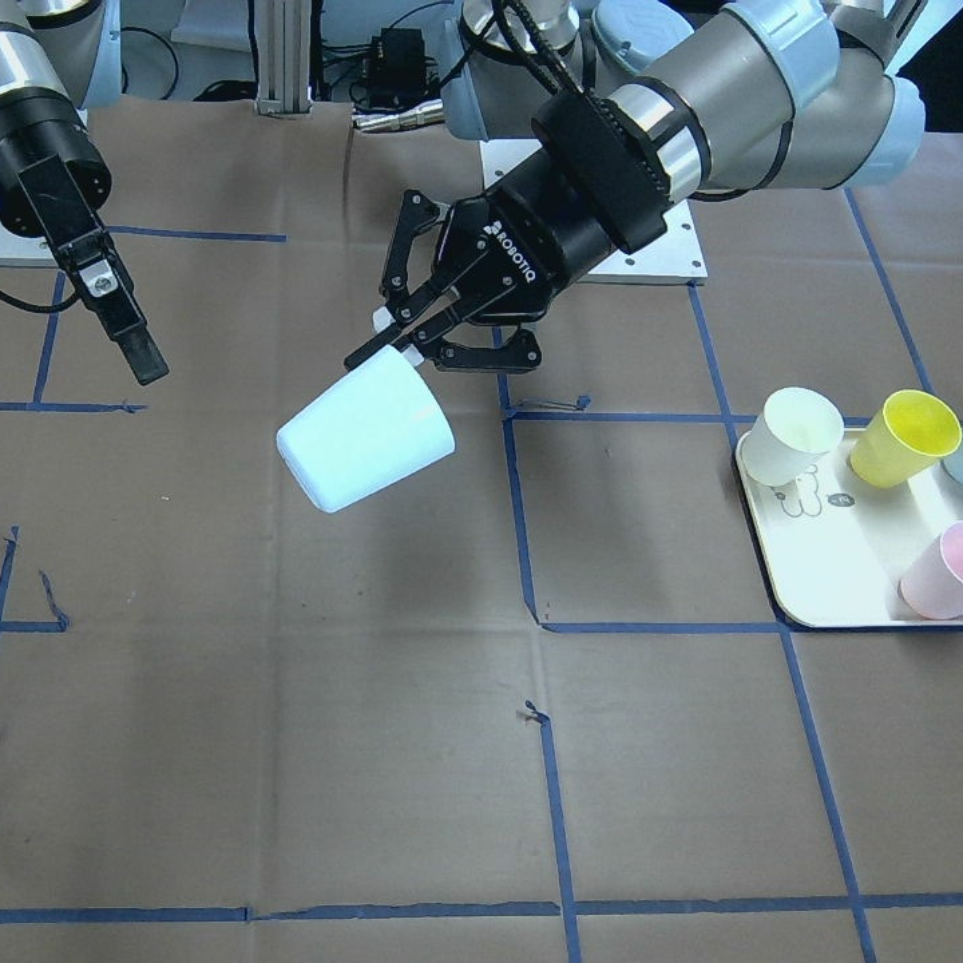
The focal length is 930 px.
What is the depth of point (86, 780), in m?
0.78
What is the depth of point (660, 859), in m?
0.77
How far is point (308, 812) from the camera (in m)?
0.77
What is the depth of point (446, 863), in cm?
76.0
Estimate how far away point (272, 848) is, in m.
0.76
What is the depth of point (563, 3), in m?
0.88
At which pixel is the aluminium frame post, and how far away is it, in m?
(284, 28), 1.092 m
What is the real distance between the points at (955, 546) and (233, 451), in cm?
69.4
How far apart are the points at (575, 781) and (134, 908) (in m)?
0.38
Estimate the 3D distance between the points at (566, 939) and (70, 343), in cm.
74.8
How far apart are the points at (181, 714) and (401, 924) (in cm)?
24.9
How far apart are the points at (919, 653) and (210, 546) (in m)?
0.67
